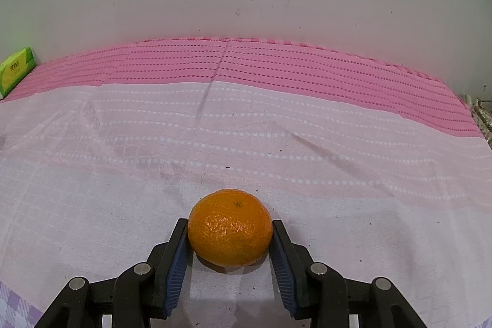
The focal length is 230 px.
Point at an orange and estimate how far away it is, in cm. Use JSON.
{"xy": [229, 223], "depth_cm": 9.5}
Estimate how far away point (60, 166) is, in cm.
15.1
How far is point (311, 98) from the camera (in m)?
0.208
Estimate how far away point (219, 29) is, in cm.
29.9
